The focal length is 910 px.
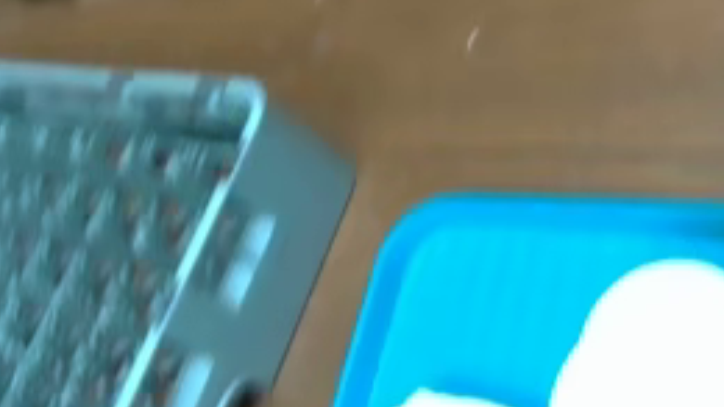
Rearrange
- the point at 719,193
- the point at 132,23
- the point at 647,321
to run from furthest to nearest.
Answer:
1. the point at 132,23
2. the point at 719,193
3. the point at 647,321

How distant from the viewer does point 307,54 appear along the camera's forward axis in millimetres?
722

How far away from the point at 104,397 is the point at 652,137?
389 mm

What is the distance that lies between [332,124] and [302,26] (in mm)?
115

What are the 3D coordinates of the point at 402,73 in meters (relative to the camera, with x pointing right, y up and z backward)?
(0.029, 0.095, -0.659)

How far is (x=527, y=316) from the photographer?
20.45 inches

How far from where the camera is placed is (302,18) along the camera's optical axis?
2.454ft

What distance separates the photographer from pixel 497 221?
21.80 inches

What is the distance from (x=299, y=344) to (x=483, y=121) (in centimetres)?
19.1

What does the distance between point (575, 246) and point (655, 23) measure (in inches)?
6.20

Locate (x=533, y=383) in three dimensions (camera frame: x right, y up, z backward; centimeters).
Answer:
(9.4, -9.8, -50.0)

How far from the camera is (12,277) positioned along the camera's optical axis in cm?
70.9

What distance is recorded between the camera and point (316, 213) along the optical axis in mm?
609

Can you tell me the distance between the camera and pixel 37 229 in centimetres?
72.0

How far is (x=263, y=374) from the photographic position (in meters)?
0.585

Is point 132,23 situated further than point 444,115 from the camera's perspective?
Yes

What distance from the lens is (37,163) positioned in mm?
756

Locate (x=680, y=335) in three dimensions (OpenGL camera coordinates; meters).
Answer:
(0.134, -0.055, -0.383)

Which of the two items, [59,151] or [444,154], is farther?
[59,151]

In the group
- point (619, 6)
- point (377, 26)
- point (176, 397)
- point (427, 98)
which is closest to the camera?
point (176, 397)

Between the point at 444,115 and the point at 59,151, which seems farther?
the point at 59,151

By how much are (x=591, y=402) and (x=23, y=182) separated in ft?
1.765

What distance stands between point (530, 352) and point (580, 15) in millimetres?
234
